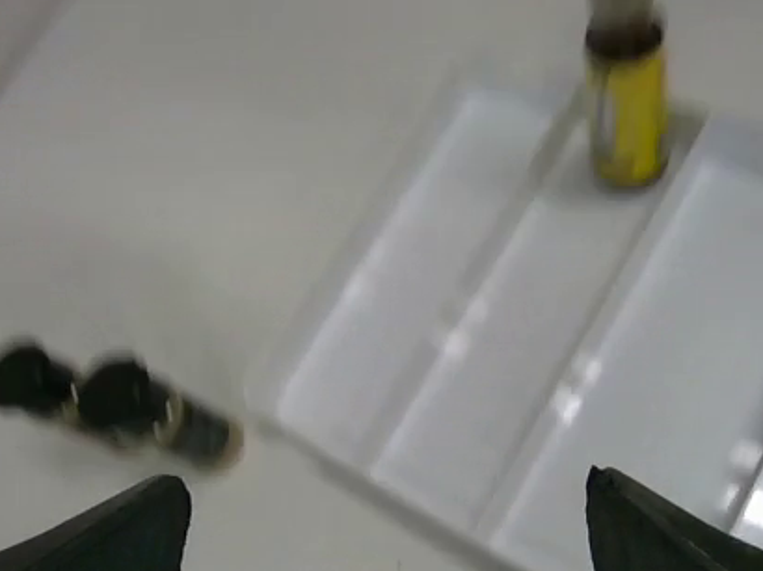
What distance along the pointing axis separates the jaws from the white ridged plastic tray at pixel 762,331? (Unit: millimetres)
186 millimetres
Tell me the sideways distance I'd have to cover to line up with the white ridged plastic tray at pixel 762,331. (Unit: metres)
Right 0.188 metres
